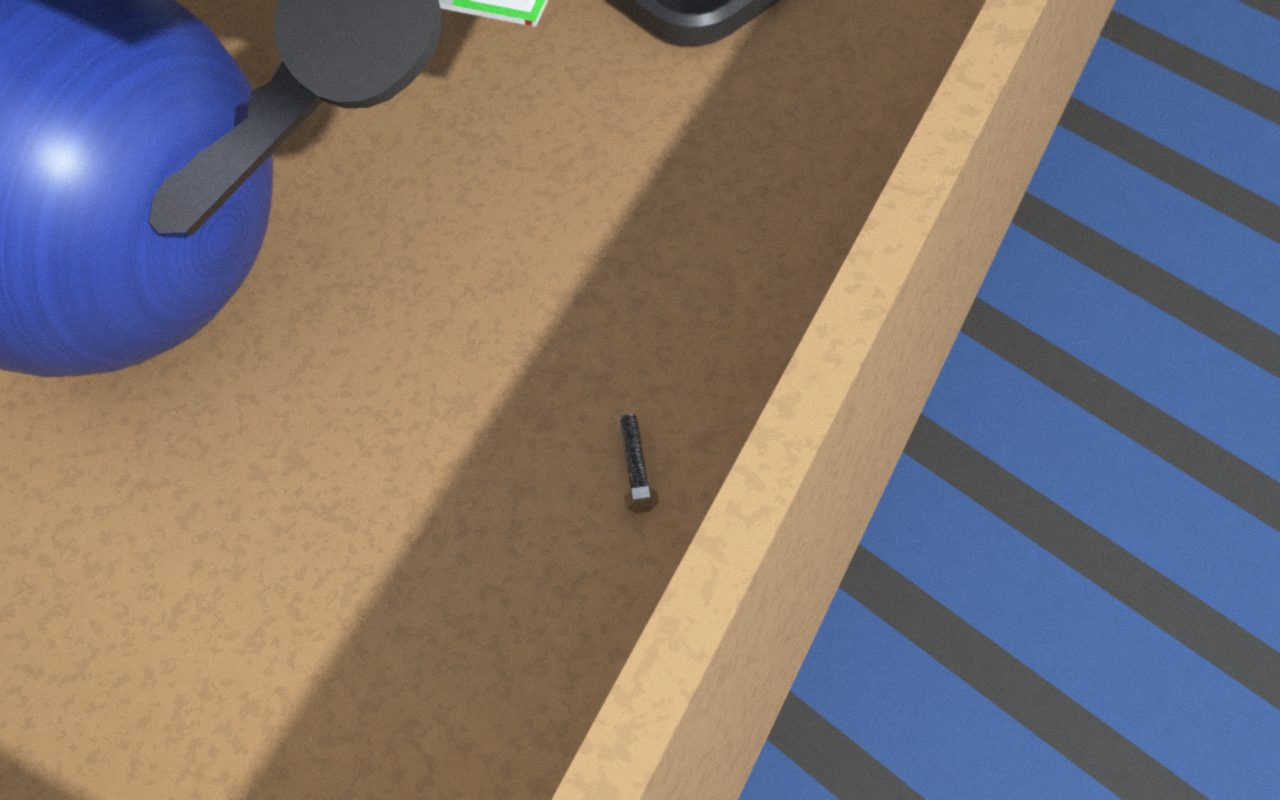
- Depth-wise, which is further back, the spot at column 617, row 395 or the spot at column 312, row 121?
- the spot at column 312, row 121
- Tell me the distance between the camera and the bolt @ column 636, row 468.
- around 21.3 cm
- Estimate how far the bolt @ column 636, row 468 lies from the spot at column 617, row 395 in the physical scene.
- around 1.7 cm
